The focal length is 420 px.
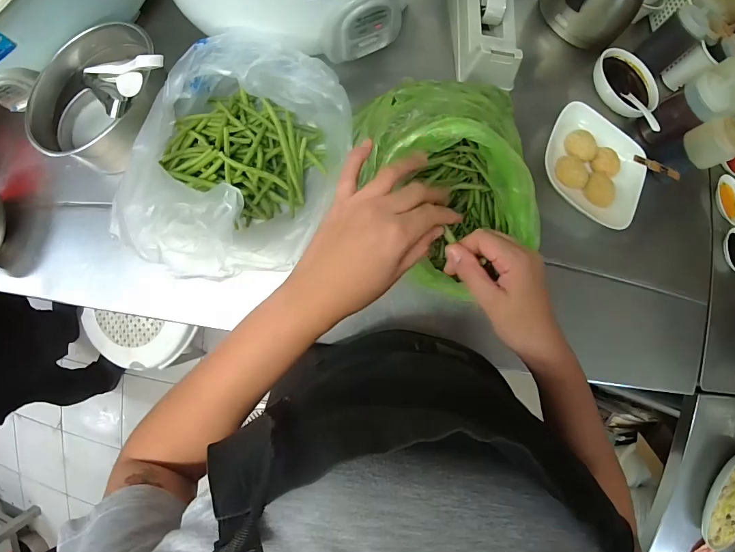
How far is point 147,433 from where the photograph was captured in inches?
11.74

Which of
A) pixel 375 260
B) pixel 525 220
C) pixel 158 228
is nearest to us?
pixel 375 260

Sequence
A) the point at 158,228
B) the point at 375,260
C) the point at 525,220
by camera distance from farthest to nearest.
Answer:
the point at 525,220 → the point at 158,228 → the point at 375,260

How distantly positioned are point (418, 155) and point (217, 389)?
255 millimetres

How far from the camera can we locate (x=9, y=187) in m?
0.52

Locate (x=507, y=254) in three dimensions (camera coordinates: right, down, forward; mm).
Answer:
(113, -19, 328)

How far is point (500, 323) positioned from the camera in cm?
32.1

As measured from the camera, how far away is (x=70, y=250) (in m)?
0.50

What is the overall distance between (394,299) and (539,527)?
1.122ft

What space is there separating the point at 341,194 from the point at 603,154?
0.39m

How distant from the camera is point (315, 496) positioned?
0.572ft

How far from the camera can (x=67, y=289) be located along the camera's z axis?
50.2 centimetres

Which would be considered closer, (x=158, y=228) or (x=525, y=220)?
(x=158, y=228)

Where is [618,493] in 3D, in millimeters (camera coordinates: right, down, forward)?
(236, 187, 294)

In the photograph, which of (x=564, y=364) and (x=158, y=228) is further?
(x=158, y=228)

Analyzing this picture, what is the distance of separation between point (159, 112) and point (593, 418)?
1.774 ft

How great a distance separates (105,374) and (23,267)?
2.562ft

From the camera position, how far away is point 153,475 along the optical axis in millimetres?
268

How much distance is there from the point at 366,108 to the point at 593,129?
302 mm

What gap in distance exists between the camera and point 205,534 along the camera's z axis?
0.534 ft

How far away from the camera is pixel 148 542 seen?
19.4cm

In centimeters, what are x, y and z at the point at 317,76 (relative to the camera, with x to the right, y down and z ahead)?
(-4.7, -20.8, 40.0)
